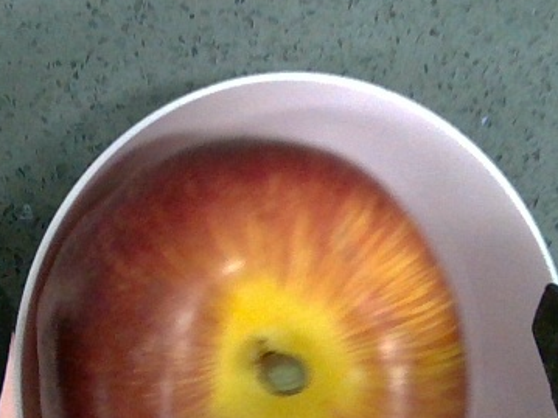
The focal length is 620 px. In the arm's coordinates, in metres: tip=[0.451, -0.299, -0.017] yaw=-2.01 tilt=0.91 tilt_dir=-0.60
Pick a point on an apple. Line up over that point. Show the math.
Apple: pixel (249, 333)
Going straight down, the gripper lands at: (271, 306)
Gap right in the picture ≈ -0.005 m
Gap up in the picture ≈ -0.006 m
Picture right, in the arm's axes = (cos(yaw), sin(yaw)) = (cos(-2.01), sin(-2.01)) = (-0.425, -0.905)
Picture up, in the arm's axes = (-sin(yaw), cos(yaw)) = (0.905, -0.425)
Move = gap right · picture right + gap up · picture up = -0.005 · (-0.425, -0.905) + (-0.006) · (0.905, -0.425) = (-0.003, 0.007) m
Target = tip + move = (0.451, -0.299) + (-0.003, 0.007) = (0.448, -0.292) m
Length of the move = √((-0.003)² + 0.007²) = 0.008 m
Lined up already (within 0.02 m)? 0.008 < 0.02, so yes
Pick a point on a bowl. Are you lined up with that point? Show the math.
Bowl: pixel (474, 219)
Going straight down, the gripper lands at: (271, 306)
Gap right in the picture ≈ 0.052 m
Gap up in the picture ≈ 0.024 m
Picture right, in the arm's axes = (cos(yaw), sin(yaw)) = (cos(-2.01), sin(-2.01)) = (-0.425, -0.905)
Picture up, in the arm's axes = (-sin(yaw), cos(yaw)) = (0.905, -0.425)
Move = gap right · picture right + gap up · picture up = 0.052 · (-0.425, -0.905) + 0.024 · (0.905, -0.425) = (0.000, -0.057) m
Target = tip + move = (0.451, -0.299) + (0.000, -0.057) = (0.451, -0.356) m
Length of the move = √(0.000² + (-0.057)²) = 0.057 m
Lined up (within 0.02 m)? 0.057 ≥ 0.02, so no
